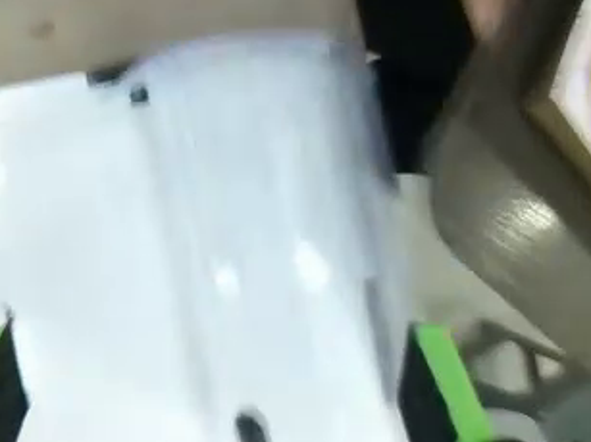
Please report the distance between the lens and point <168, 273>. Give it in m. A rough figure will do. Approximately 0.47 metres
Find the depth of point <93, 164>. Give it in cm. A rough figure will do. Approximately 44 centimetres
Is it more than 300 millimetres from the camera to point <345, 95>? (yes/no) Yes
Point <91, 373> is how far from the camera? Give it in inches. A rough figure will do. Approximately 18 inches
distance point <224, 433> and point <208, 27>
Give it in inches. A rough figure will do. Approximately 11 inches
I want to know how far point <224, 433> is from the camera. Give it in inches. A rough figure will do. Approximately 19 inches
